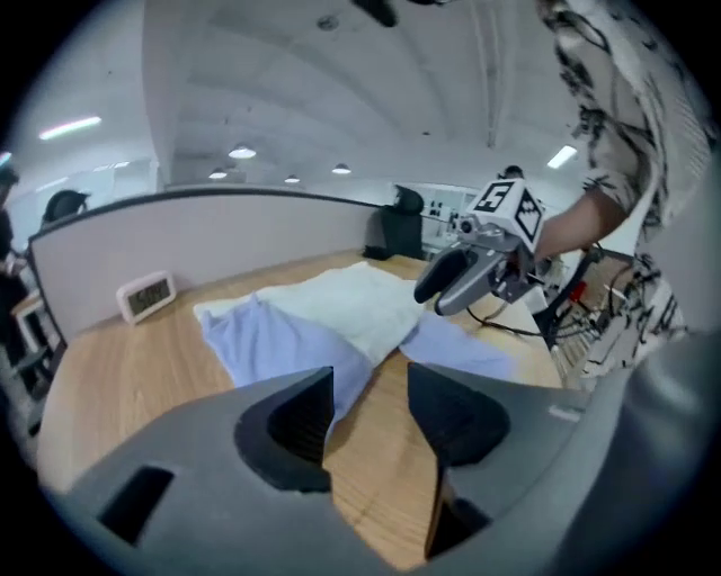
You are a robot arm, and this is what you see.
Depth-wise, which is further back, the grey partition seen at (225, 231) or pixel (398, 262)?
pixel (398, 262)

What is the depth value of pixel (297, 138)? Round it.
392 cm

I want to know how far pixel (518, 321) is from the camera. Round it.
34 cm

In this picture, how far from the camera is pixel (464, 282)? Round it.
17 cm

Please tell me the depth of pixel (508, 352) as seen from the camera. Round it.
24 cm

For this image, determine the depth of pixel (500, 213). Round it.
16 cm

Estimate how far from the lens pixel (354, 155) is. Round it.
471 cm

